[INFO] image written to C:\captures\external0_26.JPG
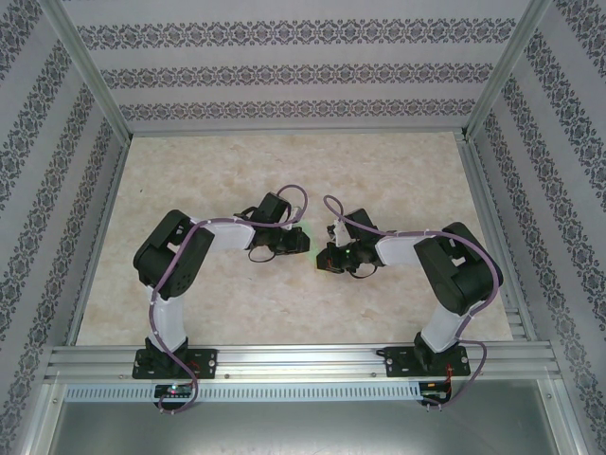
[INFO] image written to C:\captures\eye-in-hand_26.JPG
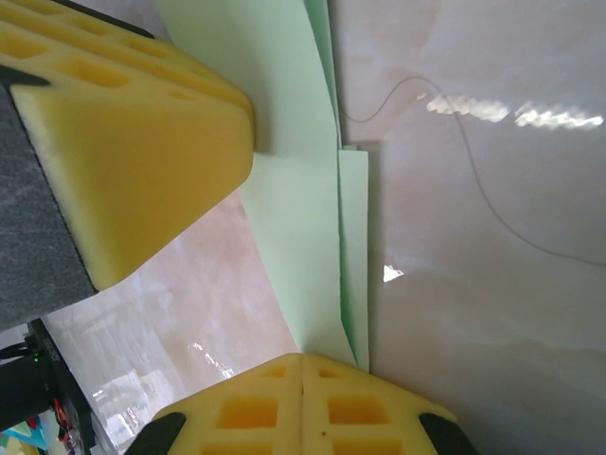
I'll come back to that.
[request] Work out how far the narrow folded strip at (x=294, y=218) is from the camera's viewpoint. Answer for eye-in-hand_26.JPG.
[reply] 8.3 cm
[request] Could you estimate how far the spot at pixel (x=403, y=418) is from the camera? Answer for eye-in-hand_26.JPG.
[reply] 6.1 cm
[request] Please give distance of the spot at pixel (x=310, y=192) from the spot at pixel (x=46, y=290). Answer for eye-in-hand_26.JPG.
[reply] 4.9 cm
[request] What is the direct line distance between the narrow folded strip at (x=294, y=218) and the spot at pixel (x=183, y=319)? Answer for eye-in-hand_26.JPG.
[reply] 7.9 cm
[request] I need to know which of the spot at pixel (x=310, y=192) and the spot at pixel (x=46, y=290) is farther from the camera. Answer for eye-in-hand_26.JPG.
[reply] the spot at pixel (x=310, y=192)
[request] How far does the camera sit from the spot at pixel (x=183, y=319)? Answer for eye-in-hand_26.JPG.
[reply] 13.9 cm
